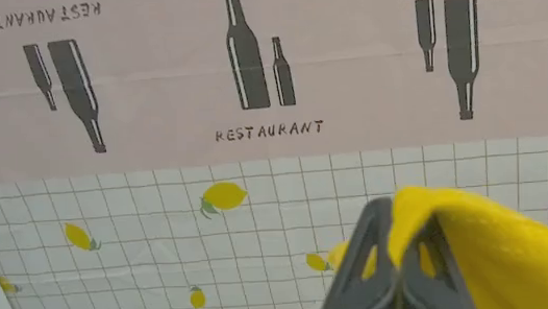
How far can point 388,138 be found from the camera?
775mm

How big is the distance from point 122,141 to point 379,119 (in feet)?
1.356

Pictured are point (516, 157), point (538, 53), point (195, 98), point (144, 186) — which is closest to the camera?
point (538, 53)

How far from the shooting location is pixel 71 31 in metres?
0.825

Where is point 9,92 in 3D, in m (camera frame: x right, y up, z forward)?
(-0.402, 0.096, 0.884)

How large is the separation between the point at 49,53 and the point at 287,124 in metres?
0.369

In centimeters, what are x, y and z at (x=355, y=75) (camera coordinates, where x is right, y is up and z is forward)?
(12.3, 11.9, 75.2)

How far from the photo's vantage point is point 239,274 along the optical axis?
0.929m

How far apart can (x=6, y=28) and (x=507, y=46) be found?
0.741 metres

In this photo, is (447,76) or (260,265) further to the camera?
(260,265)

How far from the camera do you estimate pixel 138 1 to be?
0.786 m

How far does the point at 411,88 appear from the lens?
2.429 ft

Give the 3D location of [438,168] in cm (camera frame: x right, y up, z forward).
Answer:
(26.0, -2.0, 77.4)

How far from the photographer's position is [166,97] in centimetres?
83.1

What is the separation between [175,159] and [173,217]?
0.111m

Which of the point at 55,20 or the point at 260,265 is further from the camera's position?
the point at 260,265

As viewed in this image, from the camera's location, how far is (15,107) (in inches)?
35.13

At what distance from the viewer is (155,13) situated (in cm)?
78.6

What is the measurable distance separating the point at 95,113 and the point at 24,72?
0.118 meters

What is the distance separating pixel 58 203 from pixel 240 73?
1.330 ft

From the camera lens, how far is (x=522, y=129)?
722mm

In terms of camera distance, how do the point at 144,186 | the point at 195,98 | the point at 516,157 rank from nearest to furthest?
the point at 516,157, the point at 195,98, the point at 144,186
